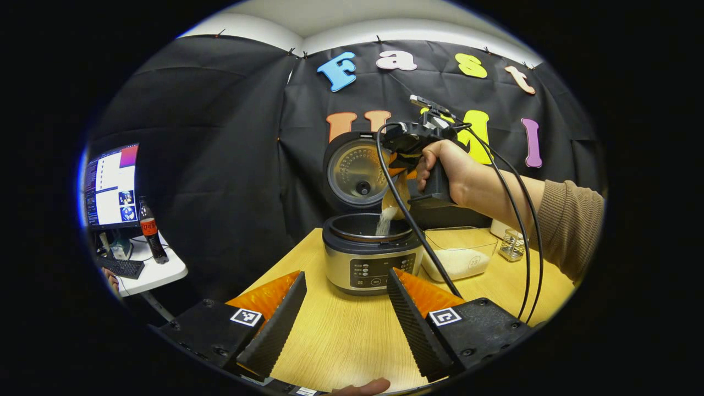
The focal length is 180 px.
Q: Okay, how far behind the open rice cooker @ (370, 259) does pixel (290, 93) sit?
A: About 20.6 inches further away.
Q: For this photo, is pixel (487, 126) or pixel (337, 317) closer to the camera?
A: Pixel (337, 317) is closer.
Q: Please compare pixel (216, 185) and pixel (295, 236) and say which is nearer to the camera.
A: Pixel (216, 185) is the nearer one.
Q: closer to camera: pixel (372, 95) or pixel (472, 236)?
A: That would be pixel (472, 236).
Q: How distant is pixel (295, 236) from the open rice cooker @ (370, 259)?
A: roughly 28.5 inches
